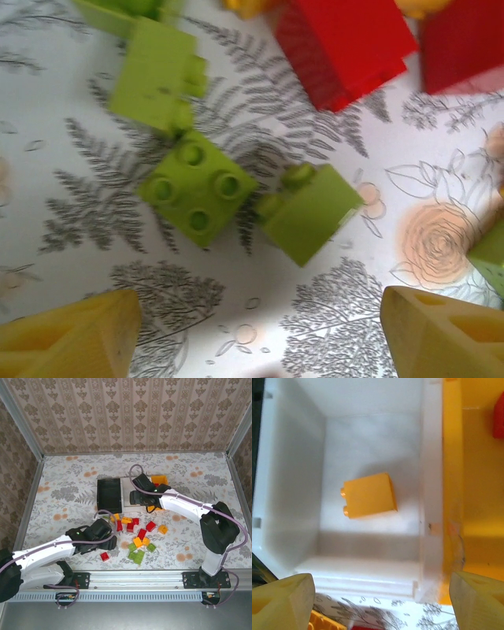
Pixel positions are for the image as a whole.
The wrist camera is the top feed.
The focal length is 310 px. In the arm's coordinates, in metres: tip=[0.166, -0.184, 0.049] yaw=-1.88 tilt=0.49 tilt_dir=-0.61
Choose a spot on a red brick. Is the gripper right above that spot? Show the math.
Red brick: at (343, 43)
Going straight down, the gripper lands at: (246, 271)
Gap right in the image ~ 0.030 m
Gap up in the image ~ 0.083 m
Image right, in the arm's axes = (cos(yaw), sin(yaw)) = (cos(-1.88), sin(-1.88)) = (-0.304, -0.953)
Image up, in the arm's axes = (-sin(yaw), cos(yaw)) = (0.953, -0.304)
Move = gap right * image right + gap up * image up = 0.030 * (-0.304, -0.953) + 0.083 * (0.953, -0.304) = (0.070, -0.054) m
Target = tip + move = (0.166, -0.184) + (0.070, -0.054) = (0.236, -0.238) m
Distance to move = sqrt(0.070**2 + (-0.054)**2) = 0.088 m
Lined up (within 0.02 m)? 0.088 >= 0.02, so no
